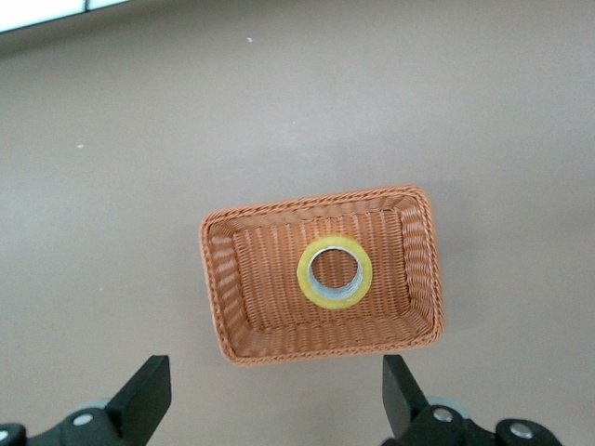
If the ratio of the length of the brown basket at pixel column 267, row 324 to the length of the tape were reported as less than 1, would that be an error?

yes

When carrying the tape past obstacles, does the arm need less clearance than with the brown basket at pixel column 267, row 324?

yes

